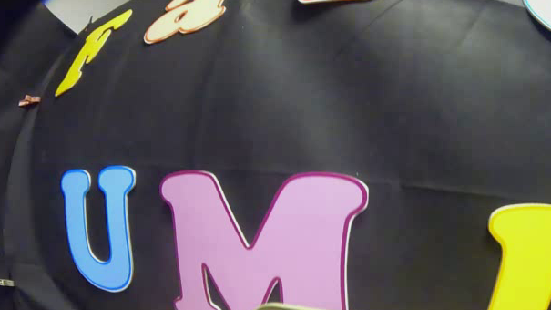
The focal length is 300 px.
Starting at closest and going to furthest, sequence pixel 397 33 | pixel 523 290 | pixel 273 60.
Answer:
pixel 523 290
pixel 397 33
pixel 273 60

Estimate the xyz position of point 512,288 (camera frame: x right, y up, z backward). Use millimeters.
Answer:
(306, -196, -253)

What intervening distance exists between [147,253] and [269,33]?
492 mm

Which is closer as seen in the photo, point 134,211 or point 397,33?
point 397,33

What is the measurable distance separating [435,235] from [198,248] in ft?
1.212

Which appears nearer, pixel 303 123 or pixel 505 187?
pixel 505 187

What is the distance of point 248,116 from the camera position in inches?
18.27

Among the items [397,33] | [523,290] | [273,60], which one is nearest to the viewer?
[523,290]

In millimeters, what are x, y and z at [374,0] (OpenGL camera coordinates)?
(135, 318, -432)

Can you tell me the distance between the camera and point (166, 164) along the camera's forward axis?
51.1cm

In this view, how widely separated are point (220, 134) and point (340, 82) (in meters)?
0.206

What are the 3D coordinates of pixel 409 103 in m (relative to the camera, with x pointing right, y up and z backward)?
(0.174, 0.086, -0.366)

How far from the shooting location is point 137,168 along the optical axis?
527 millimetres

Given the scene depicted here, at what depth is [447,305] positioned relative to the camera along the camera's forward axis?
29.2cm

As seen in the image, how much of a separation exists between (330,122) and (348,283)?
254 millimetres

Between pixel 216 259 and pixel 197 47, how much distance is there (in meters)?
0.451

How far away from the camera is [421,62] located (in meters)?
0.373

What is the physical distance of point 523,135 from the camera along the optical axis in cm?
29.1

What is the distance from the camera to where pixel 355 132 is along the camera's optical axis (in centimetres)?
38.7

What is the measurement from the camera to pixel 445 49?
364mm

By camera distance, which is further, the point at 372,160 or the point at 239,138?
the point at 239,138

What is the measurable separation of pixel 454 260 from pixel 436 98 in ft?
0.831

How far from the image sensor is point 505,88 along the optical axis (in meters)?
0.315
